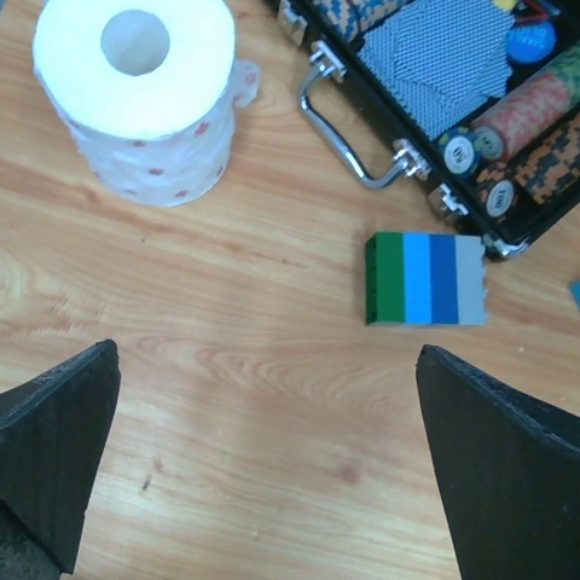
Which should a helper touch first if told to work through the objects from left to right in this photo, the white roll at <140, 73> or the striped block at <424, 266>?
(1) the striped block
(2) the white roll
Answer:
2
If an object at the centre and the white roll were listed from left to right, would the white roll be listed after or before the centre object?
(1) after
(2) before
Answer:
2
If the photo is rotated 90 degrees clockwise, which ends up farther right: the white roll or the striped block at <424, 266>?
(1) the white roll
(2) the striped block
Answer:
1
